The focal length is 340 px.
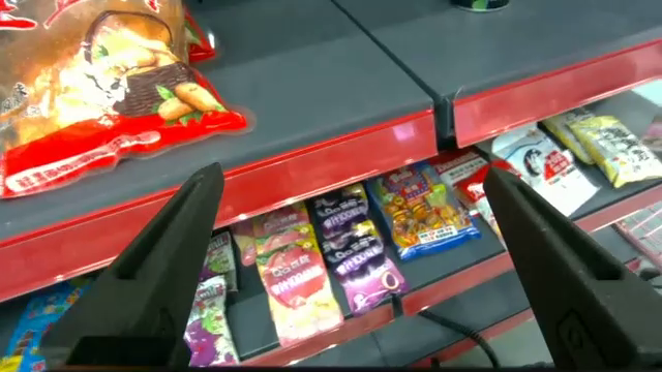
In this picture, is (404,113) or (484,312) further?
(484,312)

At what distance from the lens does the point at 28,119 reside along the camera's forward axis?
235mm

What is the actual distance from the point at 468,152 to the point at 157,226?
771mm

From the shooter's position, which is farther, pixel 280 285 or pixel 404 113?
pixel 280 285

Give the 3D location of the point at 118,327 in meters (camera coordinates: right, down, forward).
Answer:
(-0.041, 0.026, 0.066)

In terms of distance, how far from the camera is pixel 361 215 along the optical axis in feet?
2.23

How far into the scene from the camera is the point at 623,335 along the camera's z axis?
0.217 feet

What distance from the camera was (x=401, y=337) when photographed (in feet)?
3.06

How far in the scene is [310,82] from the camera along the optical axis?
30.6 cm

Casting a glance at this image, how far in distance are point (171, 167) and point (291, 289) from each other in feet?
1.30

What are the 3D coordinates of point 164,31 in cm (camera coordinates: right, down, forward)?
(-11.9, -11.8, 24.6)

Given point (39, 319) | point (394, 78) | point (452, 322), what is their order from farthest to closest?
point (452, 322), point (39, 319), point (394, 78)

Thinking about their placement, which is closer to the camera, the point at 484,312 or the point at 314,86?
the point at 314,86

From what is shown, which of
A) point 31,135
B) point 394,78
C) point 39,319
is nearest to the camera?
point 31,135

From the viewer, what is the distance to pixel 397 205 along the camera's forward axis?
671 mm

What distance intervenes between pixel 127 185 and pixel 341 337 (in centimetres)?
46.9

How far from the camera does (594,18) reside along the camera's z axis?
1.114 ft

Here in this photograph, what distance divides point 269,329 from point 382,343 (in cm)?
46.1

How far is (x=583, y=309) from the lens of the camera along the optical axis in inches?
3.03

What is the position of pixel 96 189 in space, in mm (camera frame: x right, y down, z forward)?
(-162, -2, 237)

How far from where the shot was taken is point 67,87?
0.757 feet

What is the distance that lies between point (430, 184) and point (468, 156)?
0.436 ft

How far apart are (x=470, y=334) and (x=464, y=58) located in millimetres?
841
